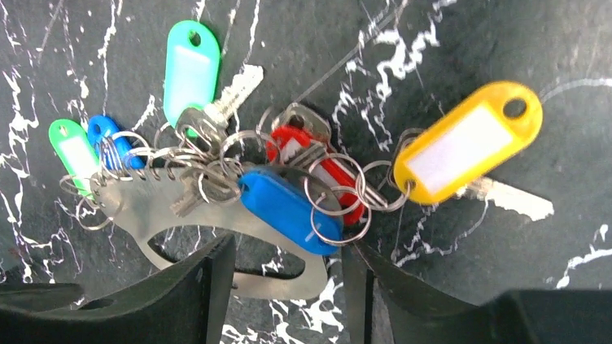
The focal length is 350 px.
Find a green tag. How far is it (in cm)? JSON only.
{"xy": [193, 57], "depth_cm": 13.9}
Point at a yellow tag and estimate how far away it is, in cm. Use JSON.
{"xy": [475, 138], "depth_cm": 10.5}
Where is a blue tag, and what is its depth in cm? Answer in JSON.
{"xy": [274, 201], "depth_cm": 14.2}
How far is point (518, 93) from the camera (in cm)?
10.0
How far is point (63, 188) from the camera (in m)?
0.231
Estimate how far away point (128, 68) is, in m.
0.162
